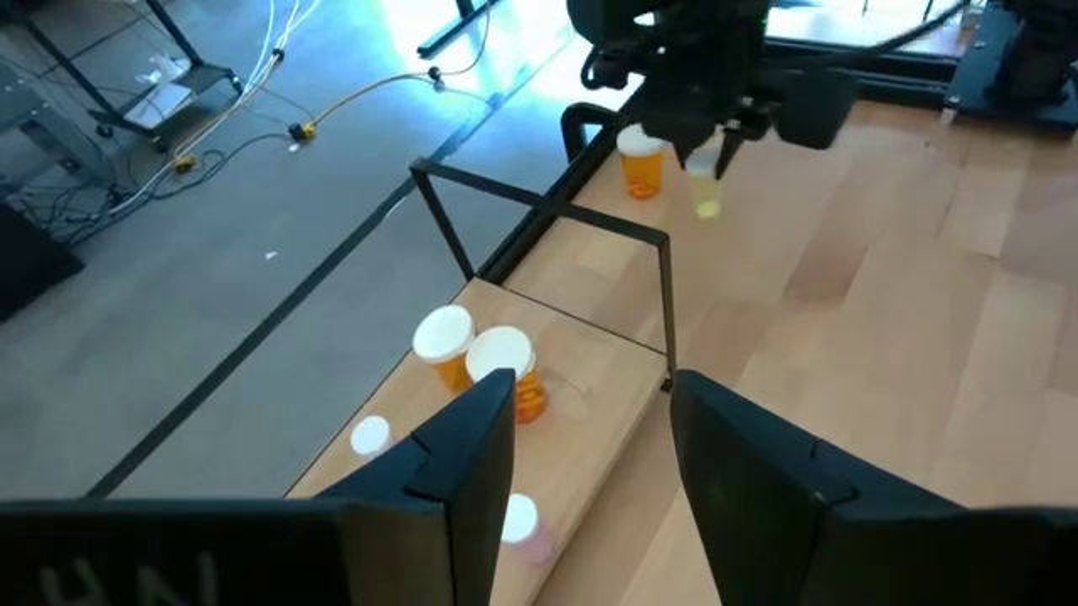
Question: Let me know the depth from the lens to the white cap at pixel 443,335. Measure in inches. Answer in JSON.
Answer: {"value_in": 14.9}

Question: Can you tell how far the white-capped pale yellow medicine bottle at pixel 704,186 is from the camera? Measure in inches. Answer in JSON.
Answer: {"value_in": 19.6}

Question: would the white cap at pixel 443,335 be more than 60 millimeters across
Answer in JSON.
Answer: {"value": false}

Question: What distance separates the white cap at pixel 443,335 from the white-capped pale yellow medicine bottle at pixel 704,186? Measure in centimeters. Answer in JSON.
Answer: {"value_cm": 28.0}

